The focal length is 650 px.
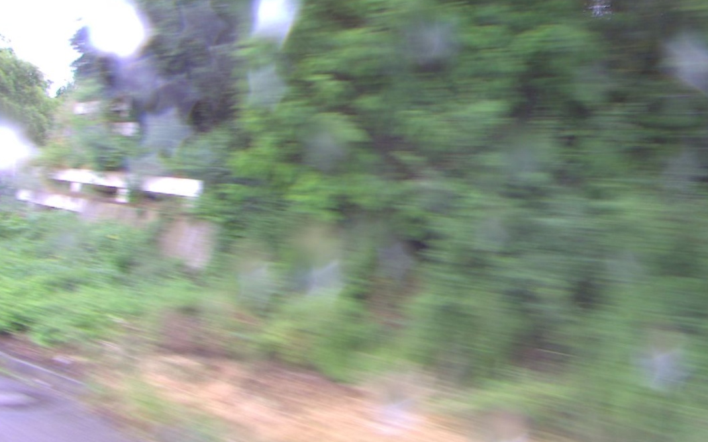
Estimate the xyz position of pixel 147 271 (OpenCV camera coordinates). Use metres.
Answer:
(-2.91, 0.73, 9.96)

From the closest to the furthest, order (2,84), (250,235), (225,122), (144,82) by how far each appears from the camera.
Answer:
1. (250,235)
2. (225,122)
3. (144,82)
4. (2,84)

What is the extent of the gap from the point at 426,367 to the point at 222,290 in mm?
2650

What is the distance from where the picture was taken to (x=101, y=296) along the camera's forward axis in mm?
8361

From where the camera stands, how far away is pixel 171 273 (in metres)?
9.68

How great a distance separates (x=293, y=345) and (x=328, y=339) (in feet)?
1.24

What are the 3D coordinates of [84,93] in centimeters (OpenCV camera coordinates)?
(-630, -286, 1722)

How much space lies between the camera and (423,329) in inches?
236

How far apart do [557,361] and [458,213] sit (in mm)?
1781

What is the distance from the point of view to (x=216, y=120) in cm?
1446

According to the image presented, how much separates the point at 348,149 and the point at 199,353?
2.62 metres

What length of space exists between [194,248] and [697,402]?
7881 millimetres

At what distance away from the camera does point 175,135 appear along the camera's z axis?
42.3 ft

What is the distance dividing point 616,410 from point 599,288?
1.45 meters

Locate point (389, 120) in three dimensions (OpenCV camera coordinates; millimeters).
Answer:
(427, -1087, 7537)

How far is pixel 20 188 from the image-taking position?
16.1 metres

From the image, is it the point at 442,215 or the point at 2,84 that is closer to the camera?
the point at 442,215

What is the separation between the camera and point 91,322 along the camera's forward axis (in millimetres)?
7629

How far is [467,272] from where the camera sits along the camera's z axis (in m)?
6.18

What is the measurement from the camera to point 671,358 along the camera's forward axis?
14.5 feet

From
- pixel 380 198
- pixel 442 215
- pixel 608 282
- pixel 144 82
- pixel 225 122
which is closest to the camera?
pixel 608 282

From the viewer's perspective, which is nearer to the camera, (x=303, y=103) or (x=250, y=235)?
(x=303, y=103)
